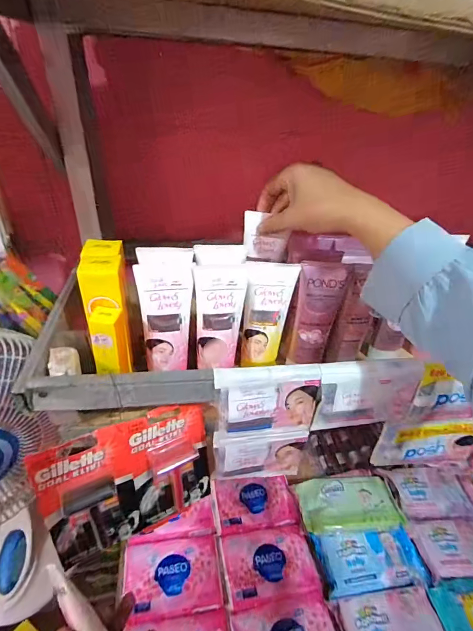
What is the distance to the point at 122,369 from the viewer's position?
0.37m

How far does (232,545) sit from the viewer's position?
617mm

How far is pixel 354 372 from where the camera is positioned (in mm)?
360

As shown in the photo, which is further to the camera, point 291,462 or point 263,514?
point 263,514

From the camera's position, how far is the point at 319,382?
0.35 metres

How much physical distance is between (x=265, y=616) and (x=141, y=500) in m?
0.35

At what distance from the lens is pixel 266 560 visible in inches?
23.54

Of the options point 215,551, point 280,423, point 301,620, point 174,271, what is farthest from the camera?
point 215,551

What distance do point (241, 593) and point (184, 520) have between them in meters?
0.15

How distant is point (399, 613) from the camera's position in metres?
0.54

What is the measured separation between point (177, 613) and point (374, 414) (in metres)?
0.46

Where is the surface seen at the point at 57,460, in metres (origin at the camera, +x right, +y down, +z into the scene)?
(-0.165, 0.134, 0.316)

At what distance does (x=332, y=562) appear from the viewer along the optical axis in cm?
58.8

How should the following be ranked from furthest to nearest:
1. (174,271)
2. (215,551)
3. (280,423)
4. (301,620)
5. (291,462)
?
(215,551) > (301,620) > (291,462) > (280,423) > (174,271)

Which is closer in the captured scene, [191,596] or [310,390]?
[310,390]

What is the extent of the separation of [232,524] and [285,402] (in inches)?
16.37

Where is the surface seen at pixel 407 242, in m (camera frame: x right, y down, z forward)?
(0.144, -0.061, 0.289)

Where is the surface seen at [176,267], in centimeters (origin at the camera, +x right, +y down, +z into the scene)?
(-6.0, -4.9, 34.4)

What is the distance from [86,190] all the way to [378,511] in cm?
71.9

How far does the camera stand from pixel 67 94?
38.8cm

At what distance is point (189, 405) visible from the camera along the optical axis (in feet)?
1.22

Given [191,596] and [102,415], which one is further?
[191,596]

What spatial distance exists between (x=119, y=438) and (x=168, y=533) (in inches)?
15.54
